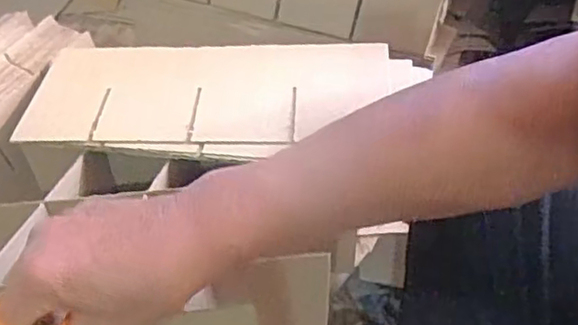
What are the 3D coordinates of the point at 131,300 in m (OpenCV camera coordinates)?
(-0.074, 0.065, 0.281)

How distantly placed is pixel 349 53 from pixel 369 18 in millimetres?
66

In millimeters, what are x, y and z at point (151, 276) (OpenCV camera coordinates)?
(-64, 53, 280)

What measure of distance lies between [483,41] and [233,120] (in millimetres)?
454

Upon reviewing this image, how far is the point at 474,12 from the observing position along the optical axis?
1005mm

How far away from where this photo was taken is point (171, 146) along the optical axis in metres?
0.48

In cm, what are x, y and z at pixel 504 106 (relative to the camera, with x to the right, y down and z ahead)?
(9.9, -2.6, 29.3)

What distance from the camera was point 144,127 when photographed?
1.633 ft

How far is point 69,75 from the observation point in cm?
54.9

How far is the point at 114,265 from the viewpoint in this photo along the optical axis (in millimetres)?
276

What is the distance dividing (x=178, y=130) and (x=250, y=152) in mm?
66

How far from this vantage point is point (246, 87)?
530 millimetres

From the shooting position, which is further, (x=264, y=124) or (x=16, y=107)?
(x=16, y=107)

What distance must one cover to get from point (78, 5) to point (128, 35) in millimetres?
112

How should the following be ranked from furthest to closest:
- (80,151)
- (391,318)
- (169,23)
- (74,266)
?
(391,318), (169,23), (80,151), (74,266)

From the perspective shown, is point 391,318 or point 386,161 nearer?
point 386,161

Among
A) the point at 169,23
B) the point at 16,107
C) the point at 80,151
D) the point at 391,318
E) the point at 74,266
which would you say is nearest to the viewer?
the point at 74,266

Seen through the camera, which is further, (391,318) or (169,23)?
(391,318)

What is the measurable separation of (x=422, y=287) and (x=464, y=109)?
1.152 feet

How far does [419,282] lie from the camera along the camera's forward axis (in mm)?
611

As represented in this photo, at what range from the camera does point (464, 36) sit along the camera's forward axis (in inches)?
31.96

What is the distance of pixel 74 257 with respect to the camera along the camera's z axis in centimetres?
27.3

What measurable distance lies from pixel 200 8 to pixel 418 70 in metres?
0.25
